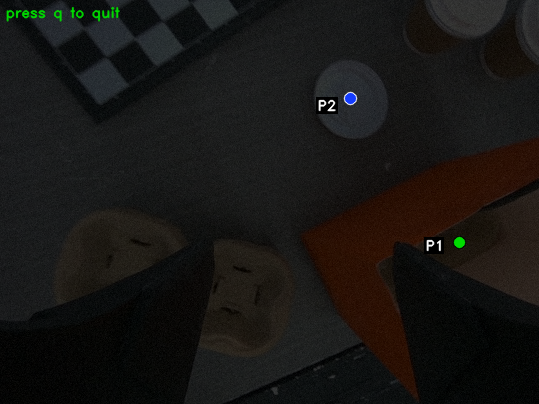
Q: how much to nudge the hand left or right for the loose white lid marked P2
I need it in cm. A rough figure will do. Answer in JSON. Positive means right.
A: {"right_cm": 5}
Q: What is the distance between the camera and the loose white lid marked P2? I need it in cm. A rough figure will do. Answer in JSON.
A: {"result_cm": 44}
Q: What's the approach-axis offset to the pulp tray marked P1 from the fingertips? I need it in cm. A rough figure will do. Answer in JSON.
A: {"result_cm": 16}
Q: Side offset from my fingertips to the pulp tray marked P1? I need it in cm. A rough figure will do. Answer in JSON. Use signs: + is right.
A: {"right_cm": 18}
